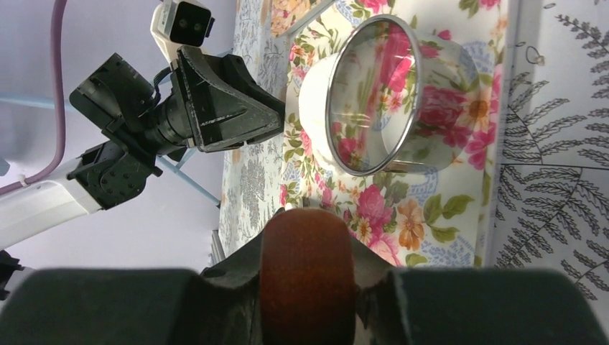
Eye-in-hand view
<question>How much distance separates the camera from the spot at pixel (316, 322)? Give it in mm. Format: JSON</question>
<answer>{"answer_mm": 70}</answer>
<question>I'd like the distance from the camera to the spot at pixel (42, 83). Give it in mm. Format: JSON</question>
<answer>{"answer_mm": 636}</answer>
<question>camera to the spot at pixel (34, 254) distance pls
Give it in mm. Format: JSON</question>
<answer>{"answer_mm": 708}</answer>
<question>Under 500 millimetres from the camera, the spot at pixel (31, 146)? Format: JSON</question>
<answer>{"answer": false}</answer>
